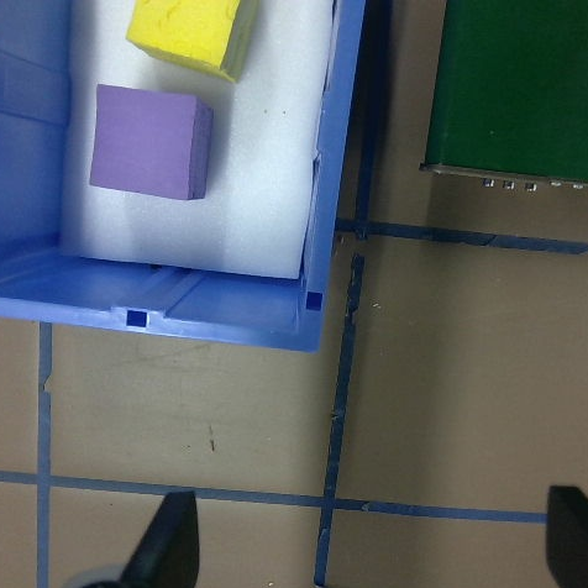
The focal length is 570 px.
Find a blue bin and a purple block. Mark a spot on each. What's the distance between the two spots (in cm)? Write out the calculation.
Blue bin: pixel (11, 79), depth: about 31.9 cm
Purple block: pixel (151, 135), depth: about 33.5 cm
Difference in the image plane: about 7.9 cm
Depth difference = 33.5 - 31.9 = 1.6 cm
Total distance = sqrt(difference in the image plane^2 + depth difference^2) = sqrt(7.9^2 + 1.6^2) = 8.1 cm
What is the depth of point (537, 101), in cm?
36.2
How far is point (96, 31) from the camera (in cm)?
38.0
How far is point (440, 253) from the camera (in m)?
0.450
